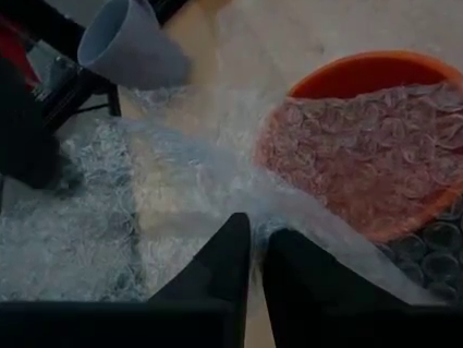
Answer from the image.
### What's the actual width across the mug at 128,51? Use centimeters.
8.8 cm

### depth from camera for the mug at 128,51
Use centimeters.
37.7 cm

